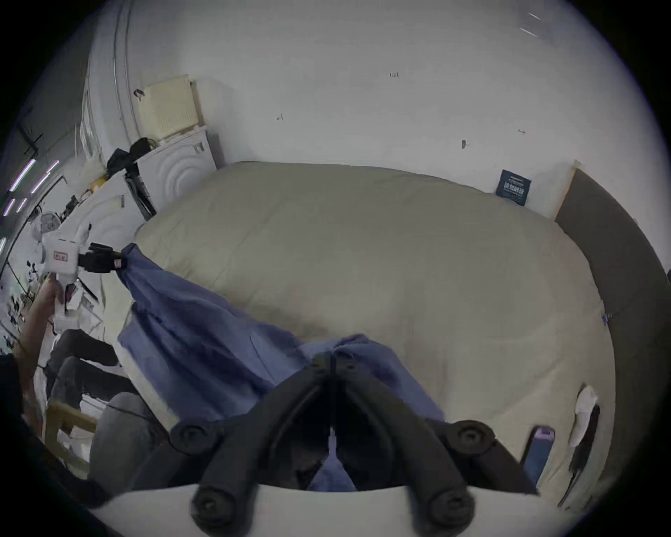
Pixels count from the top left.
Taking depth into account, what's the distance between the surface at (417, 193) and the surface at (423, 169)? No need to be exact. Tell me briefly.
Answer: The distance separating the surface at (417, 193) and the surface at (423, 169) is roughly 30 cm.
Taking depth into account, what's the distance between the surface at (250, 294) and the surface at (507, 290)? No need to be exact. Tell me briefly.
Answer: The distance separating the surface at (250, 294) and the surface at (507, 290) is roughly 57 cm.
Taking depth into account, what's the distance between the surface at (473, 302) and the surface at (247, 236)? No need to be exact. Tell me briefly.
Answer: The distance separating the surface at (473, 302) and the surface at (247, 236) is roughly 58 cm.
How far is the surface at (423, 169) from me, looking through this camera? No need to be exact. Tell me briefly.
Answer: The surface at (423, 169) is at a depth of 83 cm.
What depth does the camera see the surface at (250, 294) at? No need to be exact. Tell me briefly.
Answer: From the lens, the surface at (250, 294) is about 38 cm away.
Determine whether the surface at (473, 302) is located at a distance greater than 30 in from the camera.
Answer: Nope.
